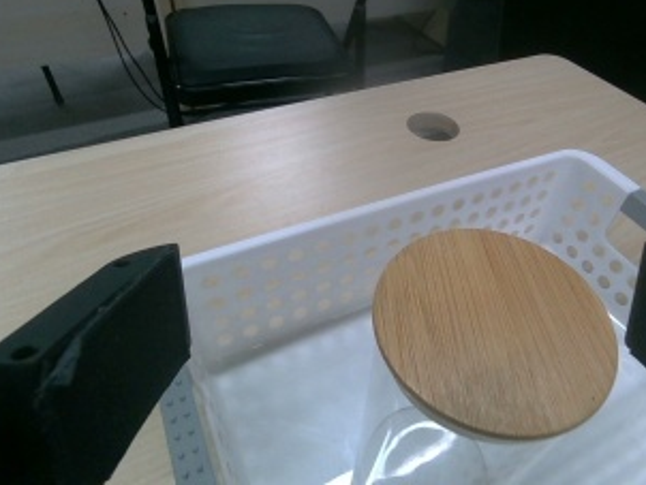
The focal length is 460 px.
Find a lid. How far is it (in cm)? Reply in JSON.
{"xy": [495, 330], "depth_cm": 12.6}
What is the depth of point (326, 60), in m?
1.031
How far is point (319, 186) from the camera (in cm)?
36.3
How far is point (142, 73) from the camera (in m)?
1.415
